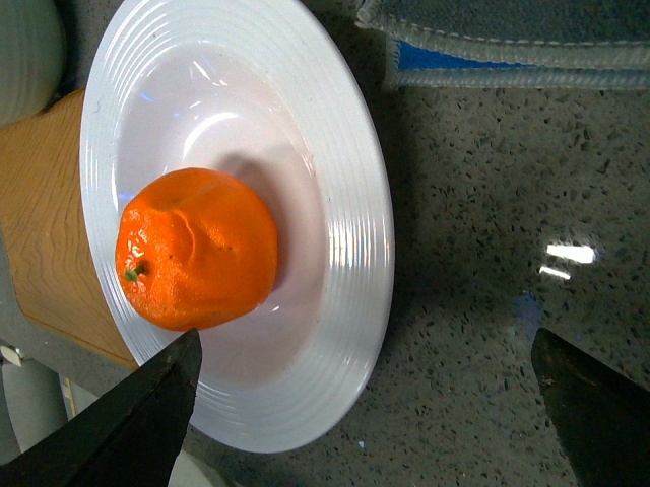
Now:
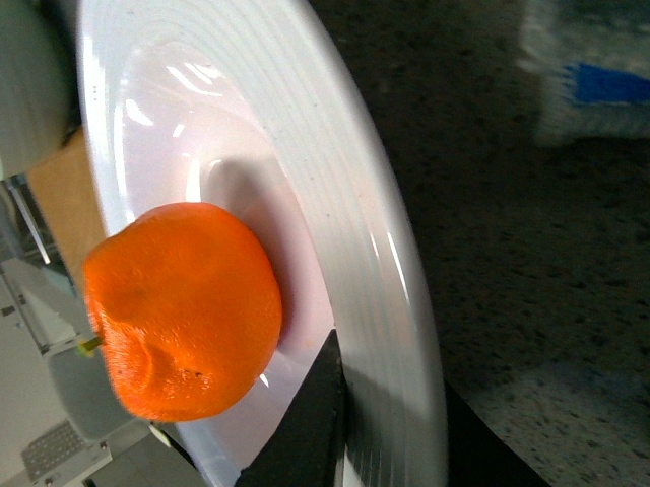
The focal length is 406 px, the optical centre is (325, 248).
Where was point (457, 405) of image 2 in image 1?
on the gripper
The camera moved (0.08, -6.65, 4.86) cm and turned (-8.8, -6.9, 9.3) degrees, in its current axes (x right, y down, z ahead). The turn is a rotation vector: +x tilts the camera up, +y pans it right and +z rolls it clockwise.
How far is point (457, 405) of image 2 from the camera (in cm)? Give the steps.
Same point in image 1: it moves with the camera, so can't triangulate
Estimated depth ≈ 7.6 cm
